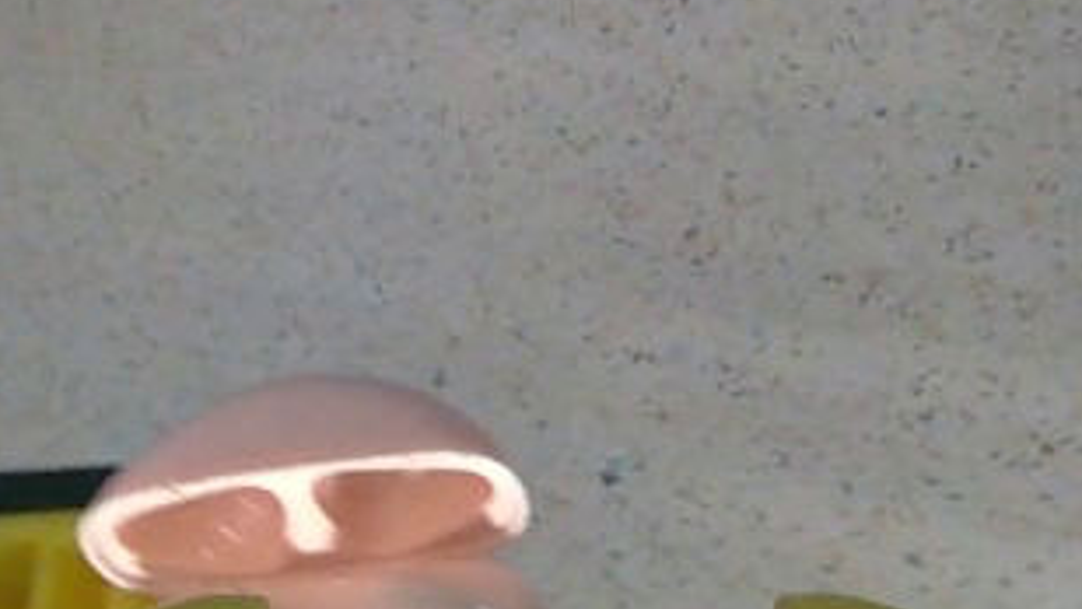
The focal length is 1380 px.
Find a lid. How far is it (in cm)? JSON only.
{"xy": [309, 474], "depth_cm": 14.1}
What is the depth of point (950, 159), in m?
0.368
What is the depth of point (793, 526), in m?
0.338
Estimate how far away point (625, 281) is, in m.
0.395
